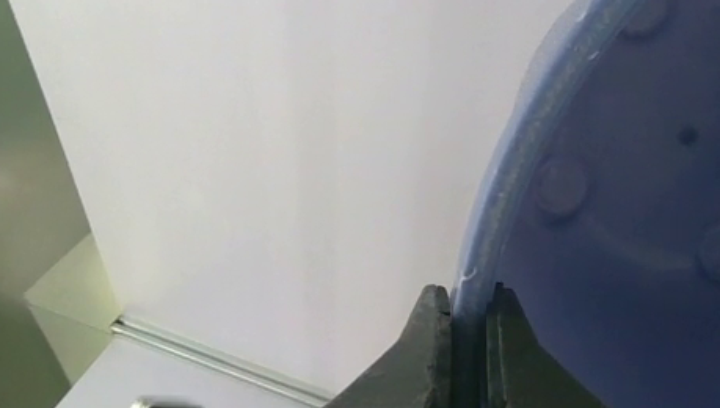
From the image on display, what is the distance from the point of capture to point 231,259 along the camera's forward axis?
1053 mm

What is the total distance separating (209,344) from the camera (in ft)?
4.110

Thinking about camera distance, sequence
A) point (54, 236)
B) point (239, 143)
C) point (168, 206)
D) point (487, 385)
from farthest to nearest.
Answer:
1. point (54, 236)
2. point (168, 206)
3. point (239, 143)
4. point (487, 385)

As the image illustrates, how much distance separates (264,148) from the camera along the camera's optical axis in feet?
2.829

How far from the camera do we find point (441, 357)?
100 millimetres

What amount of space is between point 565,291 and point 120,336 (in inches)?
50.34

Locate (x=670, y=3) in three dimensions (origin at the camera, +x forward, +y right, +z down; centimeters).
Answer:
(13.7, 6.8, -4.4)

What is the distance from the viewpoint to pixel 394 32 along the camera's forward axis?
65.8 centimetres

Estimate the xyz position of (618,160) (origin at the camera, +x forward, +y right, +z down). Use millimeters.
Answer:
(155, 63, -11)

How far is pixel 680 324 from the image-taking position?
0.538 feet

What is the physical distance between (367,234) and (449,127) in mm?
224

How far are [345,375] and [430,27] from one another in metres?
0.654

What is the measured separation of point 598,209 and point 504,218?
58mm

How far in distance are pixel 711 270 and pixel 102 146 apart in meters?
0.975

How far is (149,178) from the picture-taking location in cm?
102.0

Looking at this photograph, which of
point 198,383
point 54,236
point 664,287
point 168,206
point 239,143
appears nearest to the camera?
point 664,287

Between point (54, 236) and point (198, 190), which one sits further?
point (54, 236)

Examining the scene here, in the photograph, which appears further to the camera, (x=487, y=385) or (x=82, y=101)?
(x=82, y=101)

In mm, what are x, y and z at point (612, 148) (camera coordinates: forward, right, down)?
(153, 61, -14)

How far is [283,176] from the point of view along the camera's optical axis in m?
0.879

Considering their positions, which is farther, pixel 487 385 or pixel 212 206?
pixel 212 206

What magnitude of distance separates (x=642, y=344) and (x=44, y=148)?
125.2 centimetres

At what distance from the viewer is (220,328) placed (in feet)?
3.950
